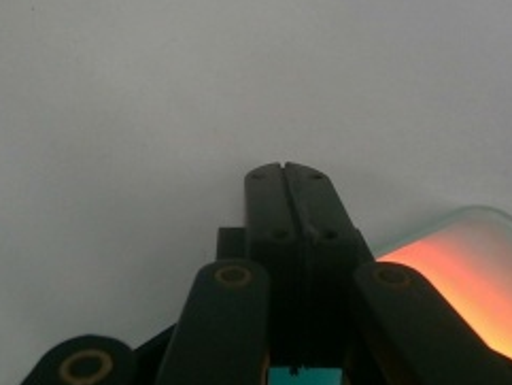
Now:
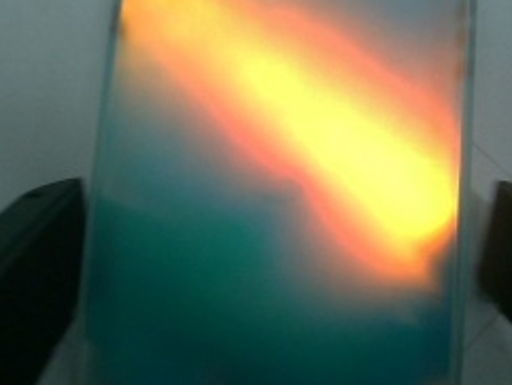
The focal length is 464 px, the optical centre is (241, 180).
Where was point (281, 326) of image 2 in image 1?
out of view
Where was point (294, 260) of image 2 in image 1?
out of view
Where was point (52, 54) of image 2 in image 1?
out of view
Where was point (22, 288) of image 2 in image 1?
on the gripper
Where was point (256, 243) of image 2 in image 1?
out of view
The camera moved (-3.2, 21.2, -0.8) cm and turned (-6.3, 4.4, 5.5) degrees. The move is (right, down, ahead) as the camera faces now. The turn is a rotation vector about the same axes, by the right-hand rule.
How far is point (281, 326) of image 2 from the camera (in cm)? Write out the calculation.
Same point in image 1: out of view, so can't triangulate
Depth by eye ~ 8.6 cm
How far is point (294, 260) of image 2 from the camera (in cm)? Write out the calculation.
Same point in image 1: out of view, so can't triangulate
Depth by eye ~ 8.7 cm
